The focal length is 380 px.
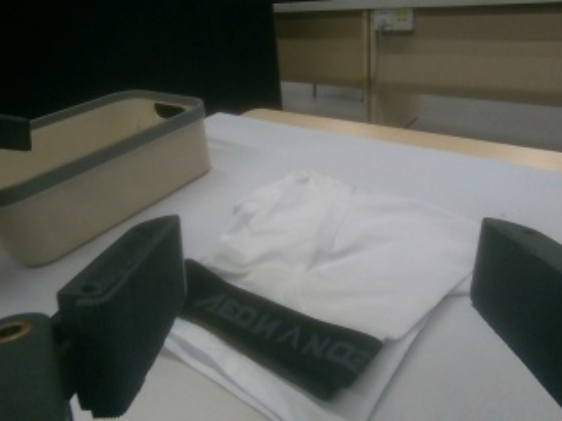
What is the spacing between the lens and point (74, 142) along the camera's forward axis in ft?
1.77

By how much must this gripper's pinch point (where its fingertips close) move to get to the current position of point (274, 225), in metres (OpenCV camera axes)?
(-0.018, 0.008, 0.269)

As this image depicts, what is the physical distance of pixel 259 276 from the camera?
325 millimetres

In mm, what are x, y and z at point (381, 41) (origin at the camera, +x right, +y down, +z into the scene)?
(460, -771, 1717)

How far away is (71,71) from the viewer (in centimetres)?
108.5

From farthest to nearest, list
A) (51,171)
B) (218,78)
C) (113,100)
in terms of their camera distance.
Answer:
(218,78)
(113,100)
(51,171)

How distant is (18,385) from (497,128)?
2472 millimetres

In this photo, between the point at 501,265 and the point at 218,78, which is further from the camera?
the point at 218,78

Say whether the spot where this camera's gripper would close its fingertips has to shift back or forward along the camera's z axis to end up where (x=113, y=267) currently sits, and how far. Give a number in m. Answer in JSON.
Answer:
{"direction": "back", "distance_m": 0.040}

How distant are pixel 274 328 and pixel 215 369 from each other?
0.05m

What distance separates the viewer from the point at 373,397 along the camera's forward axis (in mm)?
224

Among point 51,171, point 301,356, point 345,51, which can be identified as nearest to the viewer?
point 301,356

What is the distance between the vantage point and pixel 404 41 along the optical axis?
165.6 centimetres

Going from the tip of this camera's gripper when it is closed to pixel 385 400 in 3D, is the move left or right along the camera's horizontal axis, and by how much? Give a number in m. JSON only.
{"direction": "right", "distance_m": 0.049}

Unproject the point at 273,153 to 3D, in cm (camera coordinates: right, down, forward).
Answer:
(-1.1, -8.0, 53.6)

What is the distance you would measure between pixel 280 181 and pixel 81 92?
0.95 meters

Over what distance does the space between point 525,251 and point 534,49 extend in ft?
5.59

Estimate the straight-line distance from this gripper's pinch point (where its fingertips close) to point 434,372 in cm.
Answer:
17.3

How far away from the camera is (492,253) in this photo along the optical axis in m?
0.09

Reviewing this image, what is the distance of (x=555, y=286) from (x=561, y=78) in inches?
67.93

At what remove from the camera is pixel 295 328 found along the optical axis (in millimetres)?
252

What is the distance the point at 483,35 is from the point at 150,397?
5.621 feet

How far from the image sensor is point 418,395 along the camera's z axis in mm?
221

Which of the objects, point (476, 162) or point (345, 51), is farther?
point (345, 51)

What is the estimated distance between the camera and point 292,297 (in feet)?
0.99

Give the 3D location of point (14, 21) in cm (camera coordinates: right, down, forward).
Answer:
(-65.6, -46.7, 95.7)

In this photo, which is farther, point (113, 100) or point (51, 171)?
point (113, 100)
